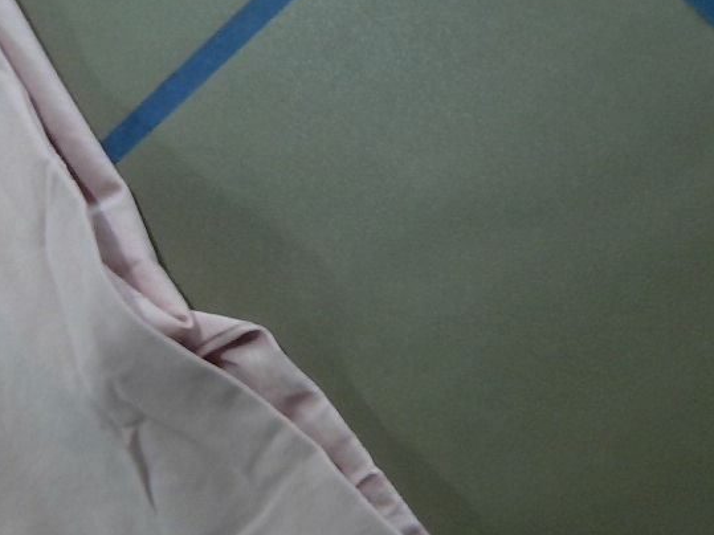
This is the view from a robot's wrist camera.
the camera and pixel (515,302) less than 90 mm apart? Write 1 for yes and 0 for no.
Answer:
0
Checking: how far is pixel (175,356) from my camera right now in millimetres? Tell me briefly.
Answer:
Approximately 173 mm.
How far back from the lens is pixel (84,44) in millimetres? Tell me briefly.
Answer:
Its depth is about 204 mm.
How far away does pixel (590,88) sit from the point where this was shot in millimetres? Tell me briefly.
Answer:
Close to 165 mm.
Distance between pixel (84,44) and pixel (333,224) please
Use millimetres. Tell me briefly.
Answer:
They're about 110 mm apart.
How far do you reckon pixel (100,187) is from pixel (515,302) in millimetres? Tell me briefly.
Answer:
133 mm or so.
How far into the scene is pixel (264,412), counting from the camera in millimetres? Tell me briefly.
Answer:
Maybe 173 mm.
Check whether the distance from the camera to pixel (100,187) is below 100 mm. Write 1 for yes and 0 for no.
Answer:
0
